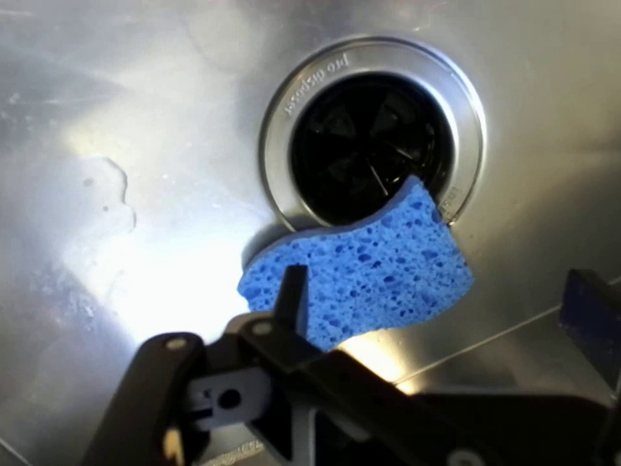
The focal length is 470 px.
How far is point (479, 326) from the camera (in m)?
0.294
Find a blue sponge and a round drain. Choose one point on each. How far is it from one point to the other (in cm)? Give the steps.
Blue sponge: at (389, 274), depth ≈ 25.6 cm
Round drain: at (375, 122), depth ≈ 27.3 cm
Gap in the image plane ≈ 8.6 cm
Depth gap = 27.3 − 25.6 = 1.7 cm
Straight-line distance = √(gap in the image plane² + depth gap²) = √(8.6² + 1.7²) = 8.8 cm
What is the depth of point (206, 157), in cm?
24.0
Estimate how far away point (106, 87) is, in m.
0.221
